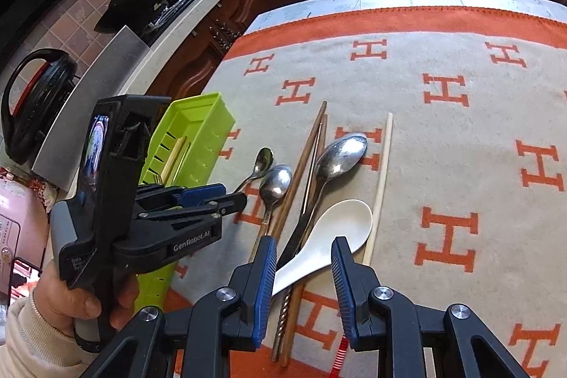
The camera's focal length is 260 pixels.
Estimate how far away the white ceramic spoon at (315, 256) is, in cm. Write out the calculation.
Actual size: about 9.3 cm
Opposite edges: (282, 290), (367, 204)
Size in the image = sqrt((367 - 282)^2 + (290 - 204)^2) = 121 px
Distance = focal length * actual size / size in the image = 260 * 9.3 / 121 = 20.0 cm
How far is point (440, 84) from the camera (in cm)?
22.5
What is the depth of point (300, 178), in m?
0.244
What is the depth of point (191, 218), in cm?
17.0
